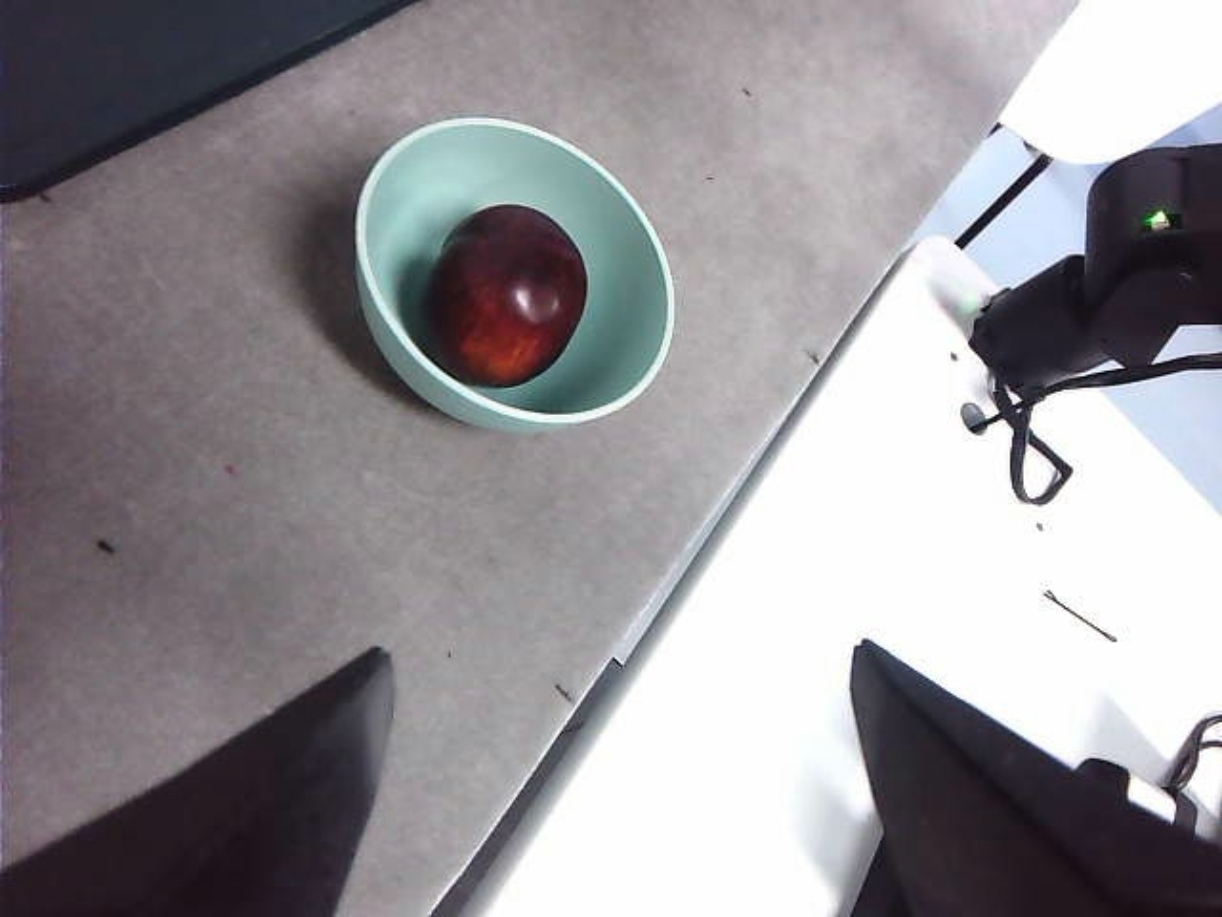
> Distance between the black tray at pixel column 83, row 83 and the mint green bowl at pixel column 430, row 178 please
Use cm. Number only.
12.3
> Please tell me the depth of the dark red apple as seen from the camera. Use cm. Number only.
30.1
